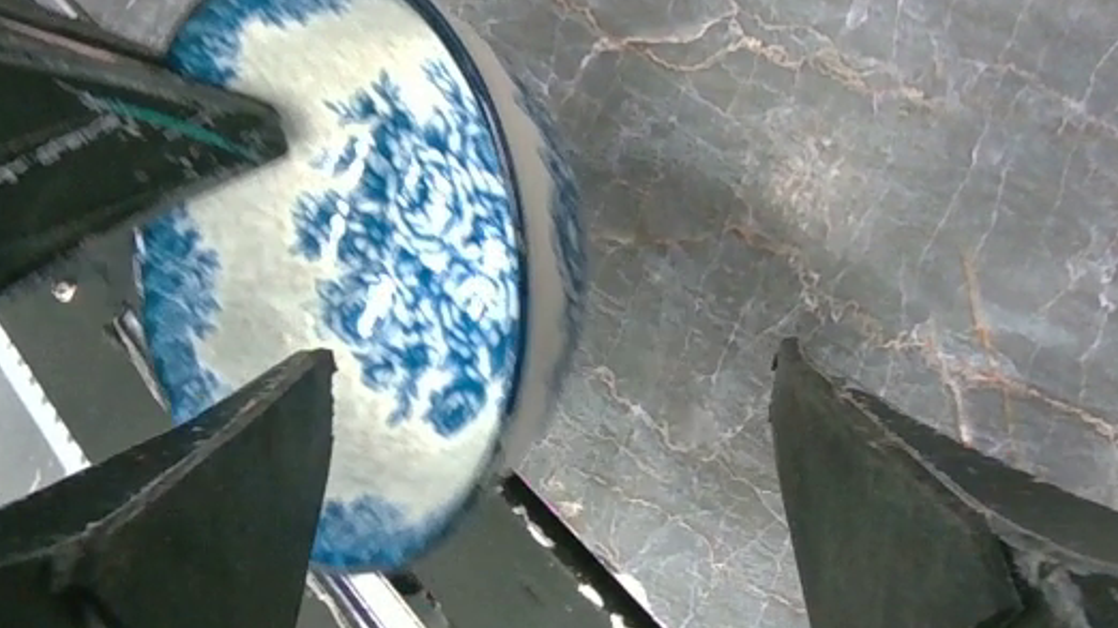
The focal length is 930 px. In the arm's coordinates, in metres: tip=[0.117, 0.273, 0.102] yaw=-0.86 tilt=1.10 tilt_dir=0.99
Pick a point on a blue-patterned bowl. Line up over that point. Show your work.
Blue-patterned bowl: pixel (393, 249)
Spot straight below the gripper: (551, 368)
Error right in the image ≈ -0.054 m
Error up in the image ≈ 0.026 m
Image right, in the arm's axes = (cos(yaw), sin(yaw)) = (cos(-0.86), sin(-0.86)) = (0.652, -0.758)
Image up, in the arm's axes = (-sin(yaw), cos(yaw)) = (0.758, 0.652)
Move = error right × image right + error up × image up = -0.054 × (0.652, -0.758) + 0.026 × (0.758, 0.652) = (-0.016, 0.058) m
Target = tip + move = (0.117, 0.273) + (-0.016, 0.058) = (0.101, 0.331) m
Distance to move = √((-0.016)² + 0.058²) = 0.060 m
Already lined up (within 0.02 m)? 0.060 ≥ 0.02, so no
